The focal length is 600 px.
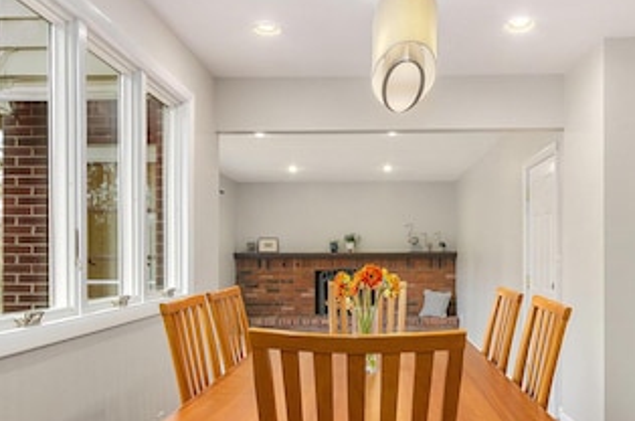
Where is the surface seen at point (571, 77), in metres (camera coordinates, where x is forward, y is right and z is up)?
(3.79, 1.64, 0.85)

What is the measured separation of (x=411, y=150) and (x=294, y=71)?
2853mm

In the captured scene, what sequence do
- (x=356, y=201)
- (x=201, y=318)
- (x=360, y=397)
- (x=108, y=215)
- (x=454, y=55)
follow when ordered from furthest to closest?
(x=356, y=201), (x=454, y=55), (x=108, y=215), (x=201, y=318), (x=360, y=397)

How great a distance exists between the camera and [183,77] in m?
3.46

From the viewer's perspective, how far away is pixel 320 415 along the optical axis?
1.14 m

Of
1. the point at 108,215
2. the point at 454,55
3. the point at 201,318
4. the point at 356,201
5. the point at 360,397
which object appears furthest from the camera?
the point at 356,201

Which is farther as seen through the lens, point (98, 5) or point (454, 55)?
point (454, 55)

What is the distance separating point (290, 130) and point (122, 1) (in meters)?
1.62

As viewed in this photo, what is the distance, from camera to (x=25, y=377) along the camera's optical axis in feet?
6.09

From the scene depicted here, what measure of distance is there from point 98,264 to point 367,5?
169 centimetres

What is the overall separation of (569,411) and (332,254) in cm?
528

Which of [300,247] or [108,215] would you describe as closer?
[108,215]

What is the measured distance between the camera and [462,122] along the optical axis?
3.95 meters

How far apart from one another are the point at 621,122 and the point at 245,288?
6616 mm

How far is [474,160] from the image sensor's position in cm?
710

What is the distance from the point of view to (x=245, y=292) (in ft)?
29.4

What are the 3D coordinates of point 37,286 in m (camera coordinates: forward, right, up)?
(2.18, -0.99, -0.27)

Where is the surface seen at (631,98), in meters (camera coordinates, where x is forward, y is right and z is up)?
(3.24, 1.75, 0.62)

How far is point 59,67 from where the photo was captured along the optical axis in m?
2.31

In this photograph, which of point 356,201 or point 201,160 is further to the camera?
point 356,201

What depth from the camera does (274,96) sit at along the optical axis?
4084mm

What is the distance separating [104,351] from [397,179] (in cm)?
683

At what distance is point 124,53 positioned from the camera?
2724mm
